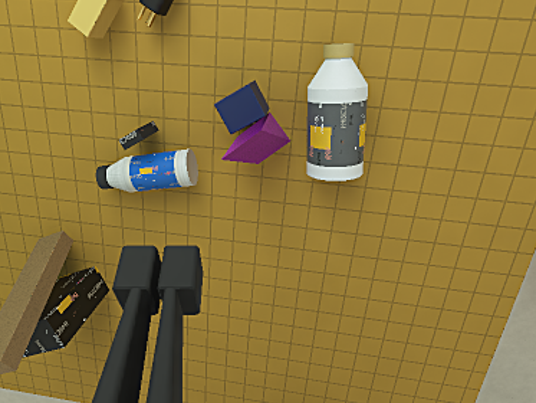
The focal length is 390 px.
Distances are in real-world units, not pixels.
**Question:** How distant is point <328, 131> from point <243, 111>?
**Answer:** approx. 9.0 cm

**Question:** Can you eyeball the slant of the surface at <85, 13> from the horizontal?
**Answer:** approx. 0°

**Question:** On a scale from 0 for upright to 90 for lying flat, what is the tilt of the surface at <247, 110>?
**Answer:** approx. 90°

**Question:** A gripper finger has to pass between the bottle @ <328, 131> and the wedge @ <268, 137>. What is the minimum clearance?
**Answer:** approx. 2.4 cm

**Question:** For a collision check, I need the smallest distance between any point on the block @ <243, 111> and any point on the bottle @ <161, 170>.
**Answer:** approx. 6.3 cm

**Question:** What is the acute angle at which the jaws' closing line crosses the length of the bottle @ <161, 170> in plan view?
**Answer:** approx. 8°

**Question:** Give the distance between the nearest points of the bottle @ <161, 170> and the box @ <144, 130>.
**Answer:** approx. 1.5 cm

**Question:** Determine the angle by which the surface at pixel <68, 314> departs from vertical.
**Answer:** approx. 0°

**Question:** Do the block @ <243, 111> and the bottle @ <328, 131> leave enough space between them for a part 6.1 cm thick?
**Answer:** no

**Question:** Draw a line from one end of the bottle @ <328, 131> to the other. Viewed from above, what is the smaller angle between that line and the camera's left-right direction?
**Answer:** approx. 88°

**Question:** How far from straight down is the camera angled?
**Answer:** approx. 22°

